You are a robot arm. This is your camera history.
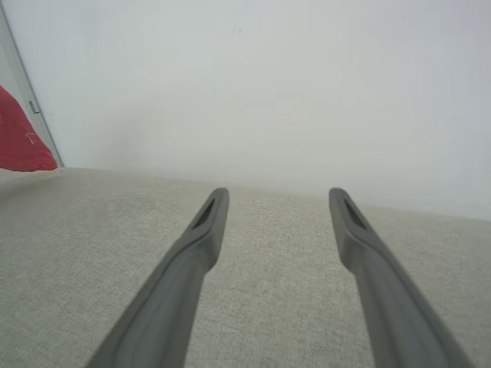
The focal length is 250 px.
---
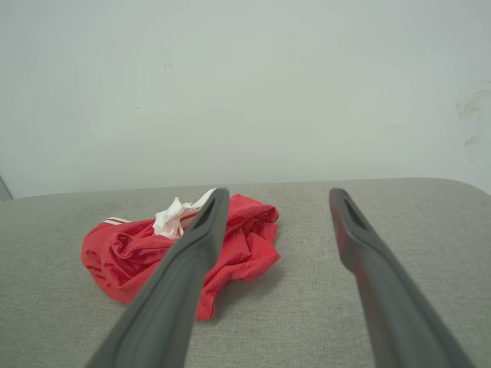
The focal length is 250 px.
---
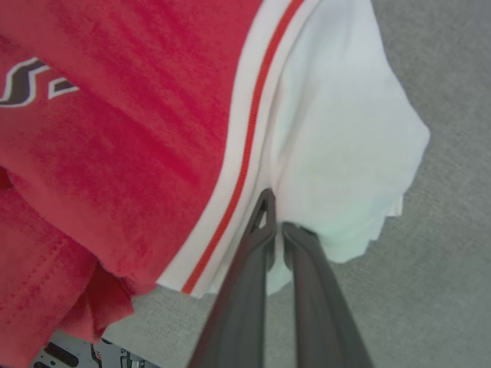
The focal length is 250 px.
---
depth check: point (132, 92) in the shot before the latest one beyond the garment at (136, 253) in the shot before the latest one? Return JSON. {"result": true}
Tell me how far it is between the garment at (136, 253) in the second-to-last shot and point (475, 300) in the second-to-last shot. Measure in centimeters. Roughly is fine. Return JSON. {"result_cm": 33}
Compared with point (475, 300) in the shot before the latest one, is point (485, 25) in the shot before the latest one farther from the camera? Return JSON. {"result": true}
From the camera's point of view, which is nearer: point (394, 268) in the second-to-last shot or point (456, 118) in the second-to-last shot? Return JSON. {"result": "point (394, 268) in the second-to-last shot"}
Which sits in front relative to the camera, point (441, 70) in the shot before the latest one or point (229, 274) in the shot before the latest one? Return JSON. {"result": "point (229, 274) in the shot before the latest one"}
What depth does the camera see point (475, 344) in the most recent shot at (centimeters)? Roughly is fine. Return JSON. {"result_cm": 14}
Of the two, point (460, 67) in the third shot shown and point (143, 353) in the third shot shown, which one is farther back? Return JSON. {"result": "point (143, 353) in the third shot shown"}
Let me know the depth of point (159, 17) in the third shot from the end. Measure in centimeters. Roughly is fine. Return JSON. {"result_cm": 53}
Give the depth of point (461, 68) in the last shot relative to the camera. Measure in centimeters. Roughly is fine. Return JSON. {"result_cm": 11}
